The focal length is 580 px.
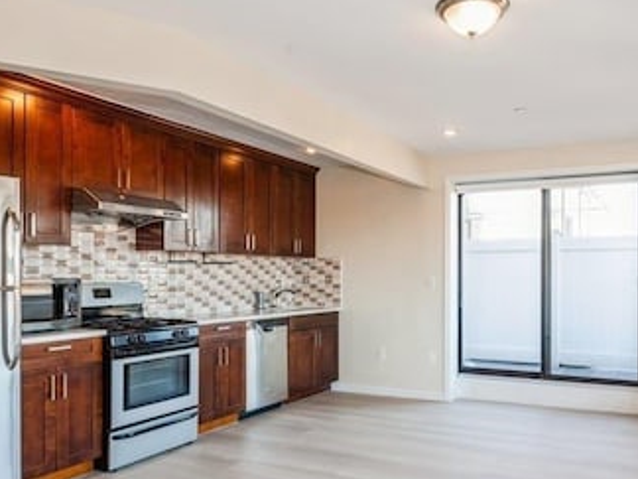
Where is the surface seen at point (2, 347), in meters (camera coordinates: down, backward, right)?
(0.55, -3.09, -1.55)

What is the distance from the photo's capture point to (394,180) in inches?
218

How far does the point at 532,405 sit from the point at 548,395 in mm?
176

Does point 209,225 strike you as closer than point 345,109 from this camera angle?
No

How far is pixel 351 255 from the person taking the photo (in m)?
6.30

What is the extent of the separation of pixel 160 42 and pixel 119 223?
2013 millimetres

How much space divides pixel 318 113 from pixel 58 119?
64.8 inches

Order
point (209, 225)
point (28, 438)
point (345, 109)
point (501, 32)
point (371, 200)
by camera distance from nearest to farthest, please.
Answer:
point (501, 32), point (28, 438), point (345, 109), point (209, 225), point (371, 200)

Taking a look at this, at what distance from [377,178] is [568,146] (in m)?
1.94

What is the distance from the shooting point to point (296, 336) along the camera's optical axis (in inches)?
222

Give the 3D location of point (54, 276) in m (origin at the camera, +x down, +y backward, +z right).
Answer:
(0.27, -4.21, -1.77)

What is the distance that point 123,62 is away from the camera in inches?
115

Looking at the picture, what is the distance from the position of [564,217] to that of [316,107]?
2.89 metres

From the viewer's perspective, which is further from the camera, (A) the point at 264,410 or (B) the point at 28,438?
(A) the point at 264,410

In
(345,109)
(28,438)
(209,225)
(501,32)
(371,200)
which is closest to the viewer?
(501,32)

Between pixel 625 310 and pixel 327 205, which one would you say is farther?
pixel 327 205

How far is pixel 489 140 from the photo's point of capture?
16.8ft

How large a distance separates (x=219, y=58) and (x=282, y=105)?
0.55 meters

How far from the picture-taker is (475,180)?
5.63 meters

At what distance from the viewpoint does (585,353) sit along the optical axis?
5357mm

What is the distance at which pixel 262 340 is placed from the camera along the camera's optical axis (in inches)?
205

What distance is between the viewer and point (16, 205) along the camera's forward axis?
3196 mm

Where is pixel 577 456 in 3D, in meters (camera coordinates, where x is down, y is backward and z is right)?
(1.50, -3.78, 1.79)
